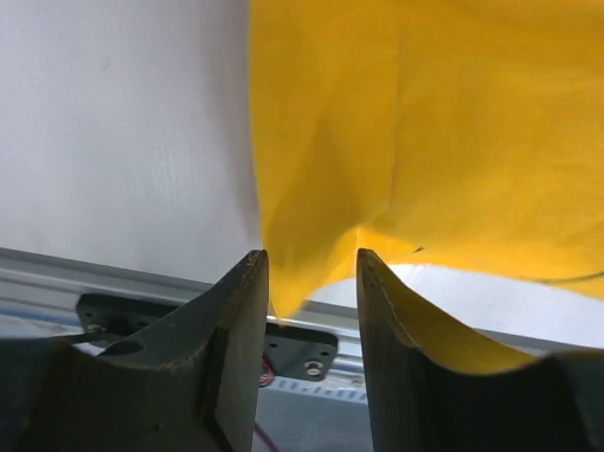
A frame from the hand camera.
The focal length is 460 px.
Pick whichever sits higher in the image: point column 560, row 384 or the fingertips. The fingertips.
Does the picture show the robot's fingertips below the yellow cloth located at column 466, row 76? Yes.
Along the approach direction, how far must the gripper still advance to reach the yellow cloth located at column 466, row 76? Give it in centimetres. 6.1 centimetres.
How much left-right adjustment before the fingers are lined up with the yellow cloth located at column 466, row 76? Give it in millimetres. 56 millimetres right.
